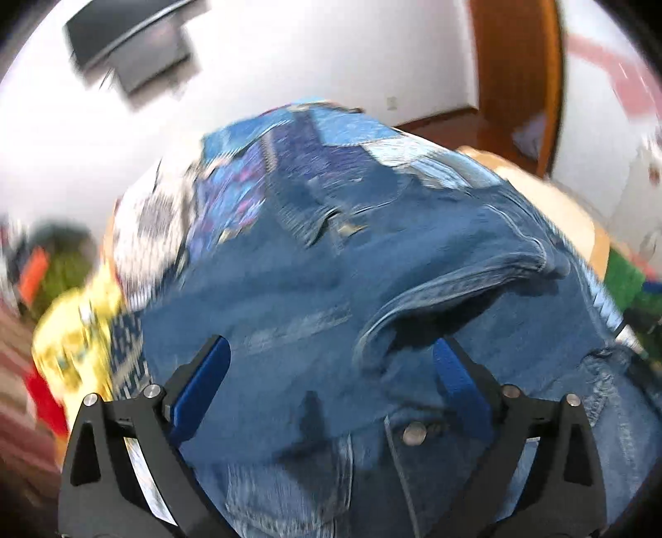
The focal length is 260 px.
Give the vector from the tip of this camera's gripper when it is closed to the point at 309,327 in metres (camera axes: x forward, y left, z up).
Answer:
(0.084, 0.019, -0.017)

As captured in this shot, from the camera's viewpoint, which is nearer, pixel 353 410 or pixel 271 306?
pixel 353 410

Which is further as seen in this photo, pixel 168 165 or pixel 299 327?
pixel 168 165

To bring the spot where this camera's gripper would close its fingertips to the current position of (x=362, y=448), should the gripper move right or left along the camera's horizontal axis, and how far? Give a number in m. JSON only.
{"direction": "right", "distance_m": 0.023}

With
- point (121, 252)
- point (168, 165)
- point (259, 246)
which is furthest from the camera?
point (168, 165)

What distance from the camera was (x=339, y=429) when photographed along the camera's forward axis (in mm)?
165

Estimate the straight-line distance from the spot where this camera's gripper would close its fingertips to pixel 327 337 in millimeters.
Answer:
81

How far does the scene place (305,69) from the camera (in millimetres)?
1079

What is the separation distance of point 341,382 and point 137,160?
147.1cm

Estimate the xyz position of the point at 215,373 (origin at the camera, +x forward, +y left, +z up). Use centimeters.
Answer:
(8.7, 4.6, -4.2)

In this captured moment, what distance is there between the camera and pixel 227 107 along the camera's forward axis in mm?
1057

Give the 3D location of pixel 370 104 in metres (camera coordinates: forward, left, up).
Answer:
(1.388, -0.255, 1.050)

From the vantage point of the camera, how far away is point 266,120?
54.7 centimetres

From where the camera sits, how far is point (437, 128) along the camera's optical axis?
5.097 ft

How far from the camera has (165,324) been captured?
0.242m

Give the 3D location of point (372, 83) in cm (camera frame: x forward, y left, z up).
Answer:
(128.4, -26.4, 115.4)

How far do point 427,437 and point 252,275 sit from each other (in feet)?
0.699

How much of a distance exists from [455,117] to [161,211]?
2.134 meters

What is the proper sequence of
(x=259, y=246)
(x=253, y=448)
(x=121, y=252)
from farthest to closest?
1. (x=121, y=252)
2. (x=259, y=246)
3. (x=253, y=448)

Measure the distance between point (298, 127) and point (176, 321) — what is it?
46.8 centimetres

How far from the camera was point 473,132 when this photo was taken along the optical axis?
1.442 metres

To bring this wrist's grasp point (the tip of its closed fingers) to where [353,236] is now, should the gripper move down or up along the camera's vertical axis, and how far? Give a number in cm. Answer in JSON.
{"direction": "up", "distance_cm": 6.5}

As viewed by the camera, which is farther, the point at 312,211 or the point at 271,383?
the point at 312,211

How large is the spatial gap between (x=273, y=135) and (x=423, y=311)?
0.479 metres

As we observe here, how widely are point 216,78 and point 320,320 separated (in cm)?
134.1

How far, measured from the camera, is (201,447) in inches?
6.71

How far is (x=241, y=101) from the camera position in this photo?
1069 mm
